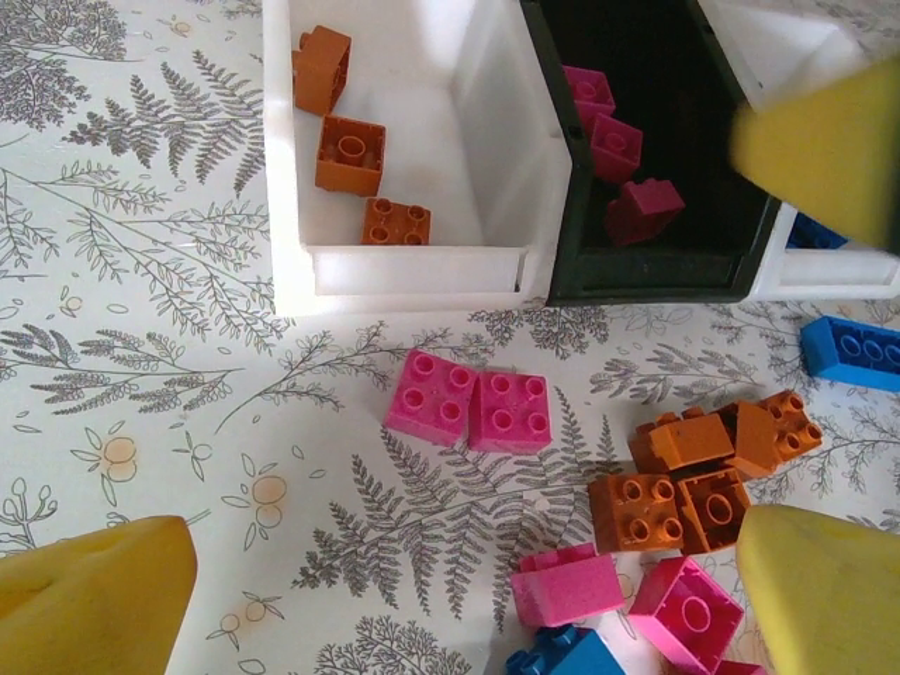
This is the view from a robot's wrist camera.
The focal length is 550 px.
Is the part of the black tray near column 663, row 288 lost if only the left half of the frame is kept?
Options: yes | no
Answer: yes
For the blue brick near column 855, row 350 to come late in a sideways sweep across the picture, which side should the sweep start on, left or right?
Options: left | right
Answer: left
